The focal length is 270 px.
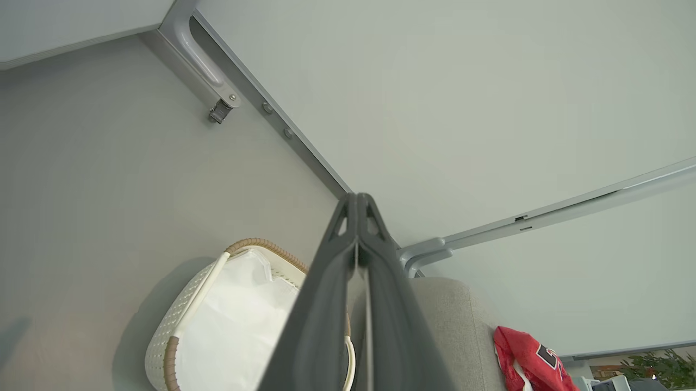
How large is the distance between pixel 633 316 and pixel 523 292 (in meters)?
0.48

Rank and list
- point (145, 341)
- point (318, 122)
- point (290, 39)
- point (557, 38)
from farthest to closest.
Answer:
point (318, 122)
point (290, 39)
point (557, 38)
point (145, 341)

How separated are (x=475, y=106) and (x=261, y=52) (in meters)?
0.54

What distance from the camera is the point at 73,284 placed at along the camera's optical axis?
33.9 cm

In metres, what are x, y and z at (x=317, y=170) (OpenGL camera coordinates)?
(-0.105, 0.116, -0.881)

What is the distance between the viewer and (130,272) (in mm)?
397

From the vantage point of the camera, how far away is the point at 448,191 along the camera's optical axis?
79.1cm

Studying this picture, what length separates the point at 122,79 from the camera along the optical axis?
495 millimetres

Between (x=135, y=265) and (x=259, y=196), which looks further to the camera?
(x=259, y=196)

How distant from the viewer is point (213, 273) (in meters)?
0.35

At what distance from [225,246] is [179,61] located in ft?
1.52

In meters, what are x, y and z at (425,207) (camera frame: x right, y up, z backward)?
(0.246, -0.008, -0.845)

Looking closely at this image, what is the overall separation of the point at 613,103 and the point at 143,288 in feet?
3.25

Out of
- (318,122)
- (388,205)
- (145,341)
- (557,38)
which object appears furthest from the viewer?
(388,205)

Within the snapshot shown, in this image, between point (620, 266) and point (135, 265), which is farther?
point (620, 266)

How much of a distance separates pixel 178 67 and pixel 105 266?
48.3 cm

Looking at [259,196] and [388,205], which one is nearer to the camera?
[259,196]

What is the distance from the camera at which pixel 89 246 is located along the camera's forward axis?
1.212 feet

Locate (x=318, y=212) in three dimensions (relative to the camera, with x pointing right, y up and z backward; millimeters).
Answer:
(-93, -21, -818)

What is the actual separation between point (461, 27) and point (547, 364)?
700 mm

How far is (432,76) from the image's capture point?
0.60 m

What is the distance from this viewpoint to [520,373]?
50.2 cm

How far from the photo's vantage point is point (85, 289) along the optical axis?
0.35m
